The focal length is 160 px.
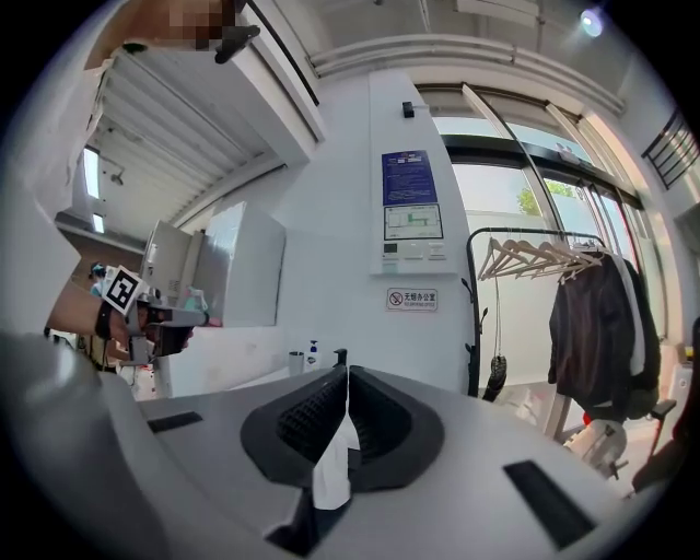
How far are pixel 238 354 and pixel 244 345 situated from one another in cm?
5.4

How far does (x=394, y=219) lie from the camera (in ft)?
2.766

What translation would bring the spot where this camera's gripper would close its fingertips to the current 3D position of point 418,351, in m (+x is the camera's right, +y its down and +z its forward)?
(0.335, 0.268, 0.608)

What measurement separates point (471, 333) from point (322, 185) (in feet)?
4.300

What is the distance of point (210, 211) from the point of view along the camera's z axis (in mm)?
1723

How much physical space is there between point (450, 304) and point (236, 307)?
1.048 m

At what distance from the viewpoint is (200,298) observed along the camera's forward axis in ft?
2.237

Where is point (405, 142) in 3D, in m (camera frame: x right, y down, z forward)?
(0.401, -1.006, 0.929)

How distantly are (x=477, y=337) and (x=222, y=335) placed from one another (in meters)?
1.074

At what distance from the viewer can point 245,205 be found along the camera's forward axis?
77.1cm

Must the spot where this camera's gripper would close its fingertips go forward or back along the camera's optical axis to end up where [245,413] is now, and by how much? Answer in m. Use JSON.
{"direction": "back", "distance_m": 0.059}

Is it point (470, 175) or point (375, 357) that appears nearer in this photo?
point (375, 357)

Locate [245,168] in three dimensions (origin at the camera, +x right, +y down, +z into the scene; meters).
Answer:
(-1.123, -1.251, 1.406)

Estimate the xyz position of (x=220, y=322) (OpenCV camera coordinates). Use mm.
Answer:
(-610, 181, 658)

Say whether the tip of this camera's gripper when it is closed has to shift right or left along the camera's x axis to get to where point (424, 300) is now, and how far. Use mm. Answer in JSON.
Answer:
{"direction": "right", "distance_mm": 376}

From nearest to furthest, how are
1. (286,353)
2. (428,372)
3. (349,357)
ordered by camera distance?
1. (428,372)
2. (349,357)
3. (286,353)

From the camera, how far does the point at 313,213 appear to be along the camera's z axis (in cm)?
107.3

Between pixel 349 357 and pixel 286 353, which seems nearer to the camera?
pixel 349 357

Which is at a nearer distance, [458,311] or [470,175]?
[458,311]

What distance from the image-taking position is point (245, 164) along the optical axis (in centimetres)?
143.8

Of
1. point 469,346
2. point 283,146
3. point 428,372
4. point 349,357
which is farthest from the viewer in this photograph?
point 283,146

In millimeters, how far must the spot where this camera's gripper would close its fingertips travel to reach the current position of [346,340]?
774

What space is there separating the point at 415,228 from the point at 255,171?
164.5cm

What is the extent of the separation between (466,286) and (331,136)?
1652mm

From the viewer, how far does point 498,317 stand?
0.630 m

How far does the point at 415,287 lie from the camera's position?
0.786m

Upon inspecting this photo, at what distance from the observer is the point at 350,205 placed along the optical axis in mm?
998
